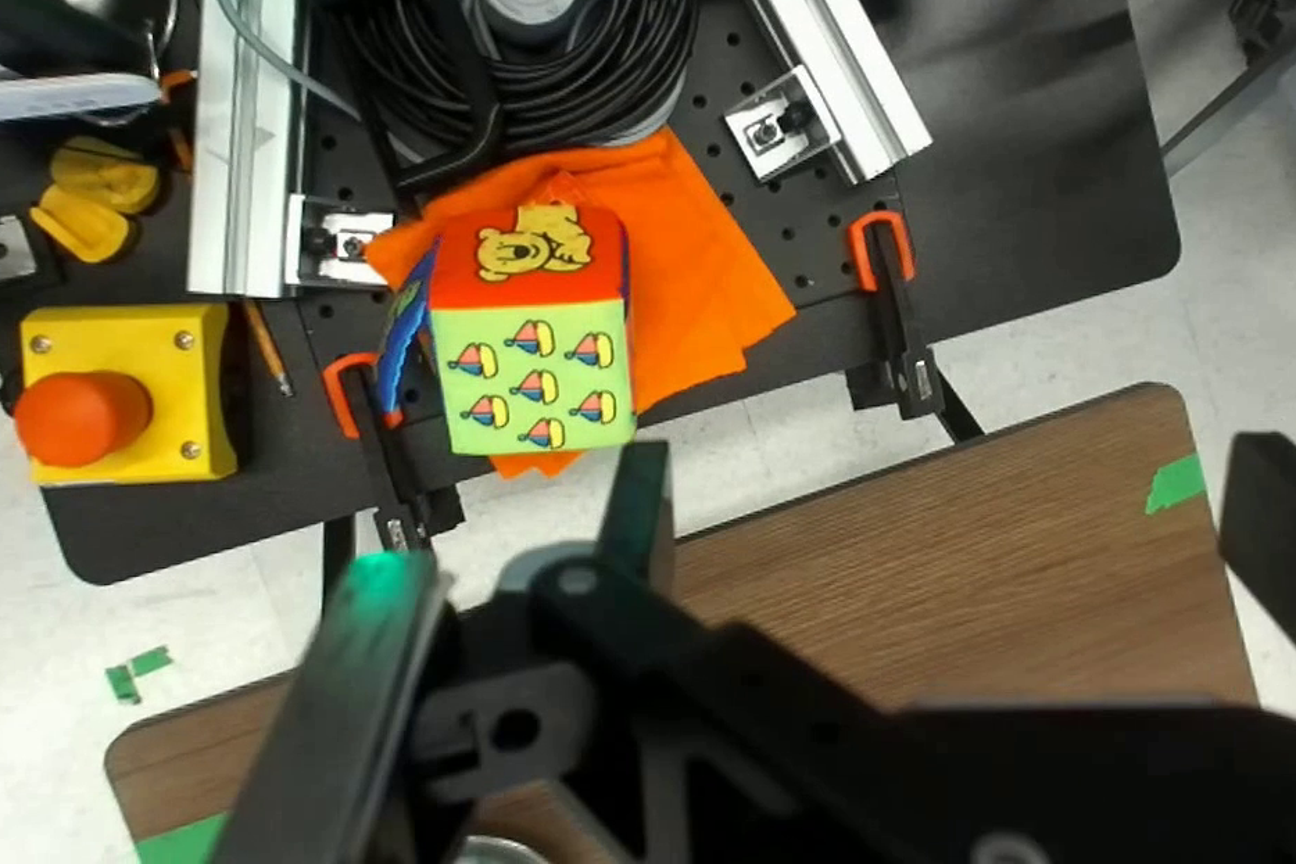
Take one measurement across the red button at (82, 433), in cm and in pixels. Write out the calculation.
Actual size ≈ 4.0 cm
Edges: (82, 373), (82, 466)
Size in pixels = 466 - 373 = 93 px
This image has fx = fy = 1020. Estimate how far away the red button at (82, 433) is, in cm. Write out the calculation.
Depth = focal length × actual size / size in pixels = 1020 × 4.0 / 93 = 43.9 cm
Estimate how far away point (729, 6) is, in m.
0.523
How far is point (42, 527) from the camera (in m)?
1.140
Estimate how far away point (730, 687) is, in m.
0.089
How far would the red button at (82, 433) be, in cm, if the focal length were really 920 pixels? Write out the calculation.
Depth = focal length × actual size / size in pixels = 920 × 4.0 / 93 = 39.6 cm
